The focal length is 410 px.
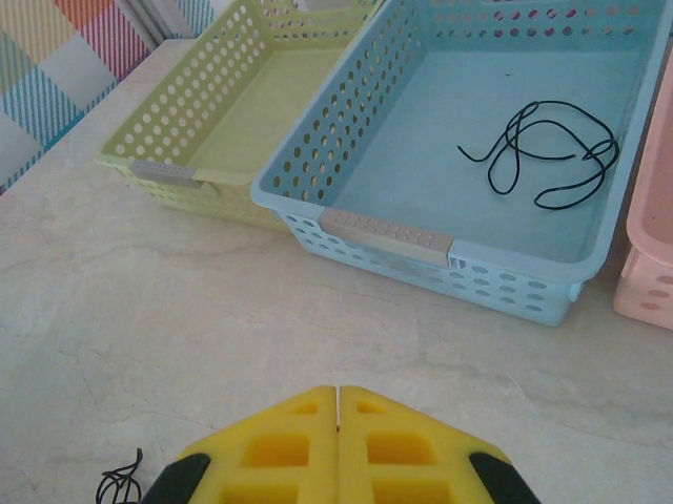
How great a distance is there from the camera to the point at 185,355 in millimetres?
325

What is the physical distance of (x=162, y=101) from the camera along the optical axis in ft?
1.415

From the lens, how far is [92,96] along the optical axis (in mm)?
705

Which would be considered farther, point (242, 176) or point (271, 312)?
point (271, 312)

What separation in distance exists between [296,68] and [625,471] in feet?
1.622

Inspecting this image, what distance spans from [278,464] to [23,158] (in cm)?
77.2

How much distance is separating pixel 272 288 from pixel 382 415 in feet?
0.867

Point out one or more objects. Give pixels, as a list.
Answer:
- separate black cable (547, 158)

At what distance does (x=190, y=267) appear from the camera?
0.378 m

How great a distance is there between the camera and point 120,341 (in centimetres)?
35.6

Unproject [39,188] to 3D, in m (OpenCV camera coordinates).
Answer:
(-0.400, -0.089, 0.560)

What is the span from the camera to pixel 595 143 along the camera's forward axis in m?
0.307

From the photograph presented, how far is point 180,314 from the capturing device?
35.1 cm

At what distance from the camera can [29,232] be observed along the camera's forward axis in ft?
1.656

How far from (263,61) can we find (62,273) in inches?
13.81

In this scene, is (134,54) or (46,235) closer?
(46,235)

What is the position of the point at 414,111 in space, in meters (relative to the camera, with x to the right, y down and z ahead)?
(0.079, -0.135, 0.393)

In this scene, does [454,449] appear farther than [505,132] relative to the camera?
No
